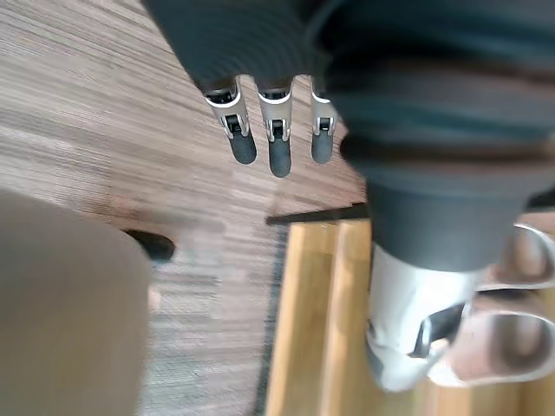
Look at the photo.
Is it pixel column 153, row 178 or pixel column 196, row 65 that's farther from the camera?
[A] pixel column 153, row 178
[B] pixel column 196, row 65

[A]

What distance separates pixel column 542, row 160 from the camera?
[A] 4.6 centimetres
[B] 8.9 centimetres
[C] 17.3 centimetres

[A]

How far from pixel column 153, row 178 is pixel column 414, row 359?
[A] 22.4 centimetres
[B] 36.4 centimetres
[C] 59.2 centimetres

[C]

Which is farther from the spot the photo was taken from, pixel column 440, row 157 or pixel column 414, row 359?
[A] pixel column 440, row 157
[B] pixel column 414, row 359

[B]

in the picture how much farther away pixel column 262, row 189 is than pixel column 409, row 379
[A] 61.4 centimetres
[B] 251.4 centimetres
[C] 124.2 centimetres

[A]

How much distance lies between pixel column 262, row 189 and pixel column 542, row 160, point to point?
[A] 213.8 centimetres
[B] 98.5 centimetres
[C] 66.9 centimetres
[D] 145.1 centimetres

[C]

Can you estimate how far pixel column 409, row 379 is from pixel column 440, row 157?
[A] 1.9 centimetres
[B] 15.9 centimetres
[C] 7.9 centimetres
[D] 3.9 centimetres

[C]

